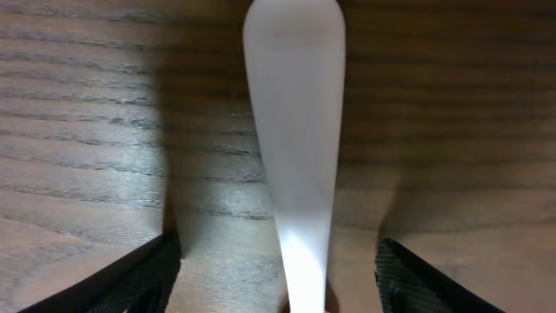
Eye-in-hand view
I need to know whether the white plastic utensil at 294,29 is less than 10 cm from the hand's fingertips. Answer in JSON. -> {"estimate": true}
